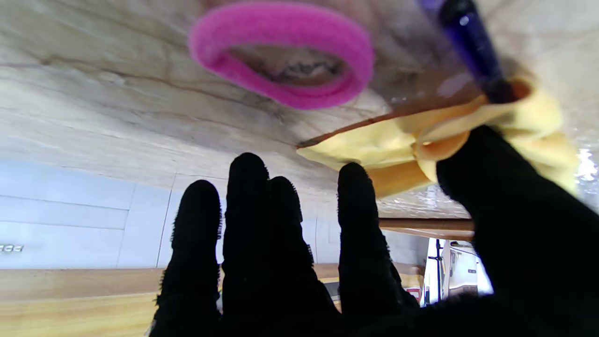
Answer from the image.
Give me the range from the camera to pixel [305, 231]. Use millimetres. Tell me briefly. It's 598 mm away.
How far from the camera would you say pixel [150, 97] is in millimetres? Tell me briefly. Pixel [150, 97] sits about 102 mm away.
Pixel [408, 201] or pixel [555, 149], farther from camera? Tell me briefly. My answer is pixel [408, 201].
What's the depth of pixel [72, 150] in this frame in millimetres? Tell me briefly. The depth is 210 mm.
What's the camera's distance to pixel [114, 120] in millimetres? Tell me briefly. 133 mm, roughly.
